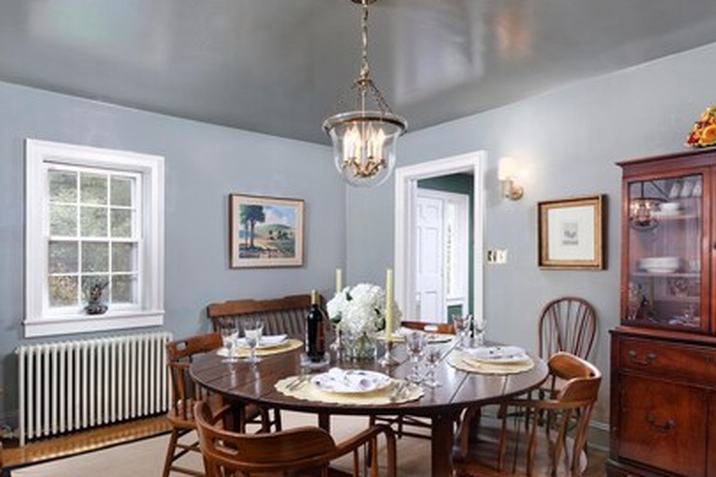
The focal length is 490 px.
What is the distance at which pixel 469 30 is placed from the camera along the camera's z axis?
2.78 meters

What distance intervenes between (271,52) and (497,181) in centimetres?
216

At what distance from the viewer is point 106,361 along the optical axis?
11.8ft

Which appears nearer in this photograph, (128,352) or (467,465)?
(467,465)

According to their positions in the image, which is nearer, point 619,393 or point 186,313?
point 619,393

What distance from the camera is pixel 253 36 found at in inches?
109

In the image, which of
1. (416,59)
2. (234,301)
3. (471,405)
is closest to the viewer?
(471,405)

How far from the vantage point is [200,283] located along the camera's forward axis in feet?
14.3

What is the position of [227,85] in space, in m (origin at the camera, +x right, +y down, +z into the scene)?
(-0.94, -1.08, 3.52)

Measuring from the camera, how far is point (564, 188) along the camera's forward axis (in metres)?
3.73

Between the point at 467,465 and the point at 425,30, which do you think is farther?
the point at 425,30

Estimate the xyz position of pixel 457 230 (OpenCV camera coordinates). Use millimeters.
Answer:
(1281, -88, 6549)

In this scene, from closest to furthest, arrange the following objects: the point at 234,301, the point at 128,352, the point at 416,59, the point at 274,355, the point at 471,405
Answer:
the point at 471,405, the point at 274,355, the point at 416,59, the point at 128,352, the point at 234,301

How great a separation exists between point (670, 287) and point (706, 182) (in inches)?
23.5

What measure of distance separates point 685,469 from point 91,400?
381 centimetres

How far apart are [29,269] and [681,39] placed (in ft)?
14.6

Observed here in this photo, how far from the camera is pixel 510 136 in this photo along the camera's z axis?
161 inches

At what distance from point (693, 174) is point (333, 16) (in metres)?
2.11

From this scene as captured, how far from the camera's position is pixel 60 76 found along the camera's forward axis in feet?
10.9

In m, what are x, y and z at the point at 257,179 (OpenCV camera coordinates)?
(-0.99, -0.56, 4.78)

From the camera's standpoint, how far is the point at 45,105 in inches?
141

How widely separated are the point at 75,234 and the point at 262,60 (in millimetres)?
2081

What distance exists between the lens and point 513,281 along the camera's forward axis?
4022mm
